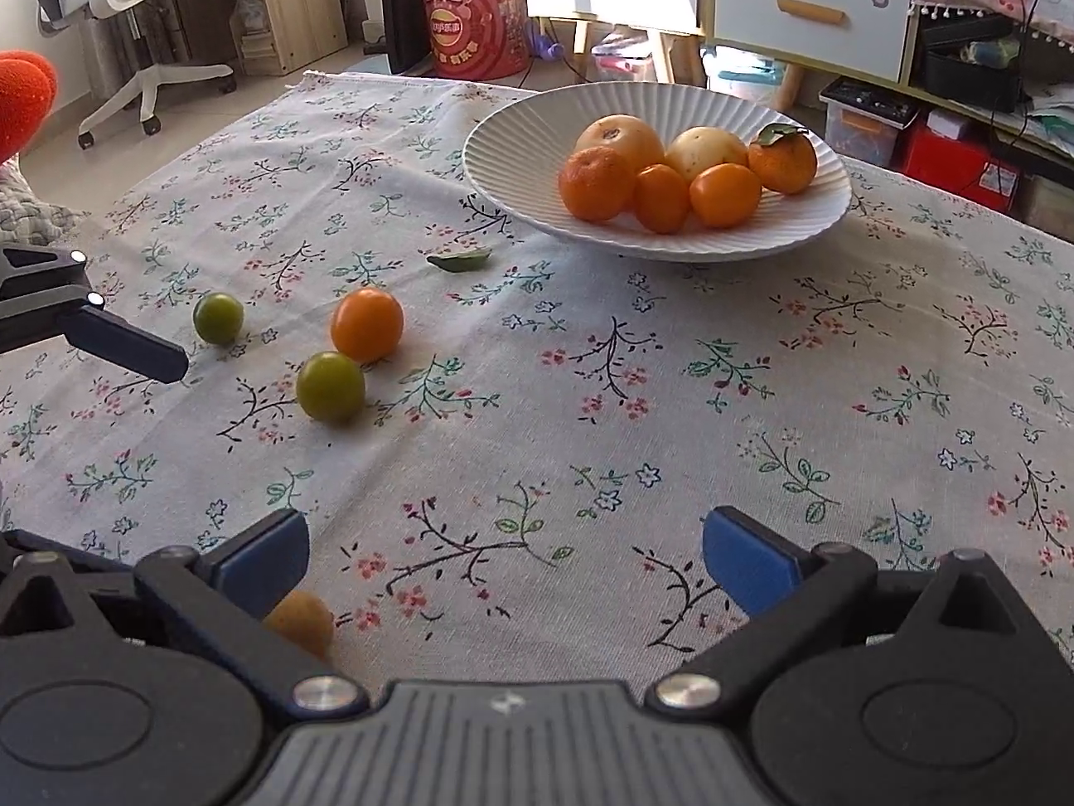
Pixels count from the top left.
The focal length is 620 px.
If this photo were printed on thin paper and viewed from the printed side, on which side would the small green fruit @ (328, 386) be: right or left?
left
If the picture were mirrored top-to-bottom, would the smaller orange @ (660, 187) then sit nearer the top edge than the small green fruit @ (328, 386)?
no
If the image is split into two equal columns numbered 0 and 1 from the left, which holds the small orange fruit @ (370, 318), column 1 or column 0?
column 0
In a coordinate system for this image where y increases upward, would the smaller orange @ (660, 187) get a lower y value than the small orange fruit @ (370, 318)?
no
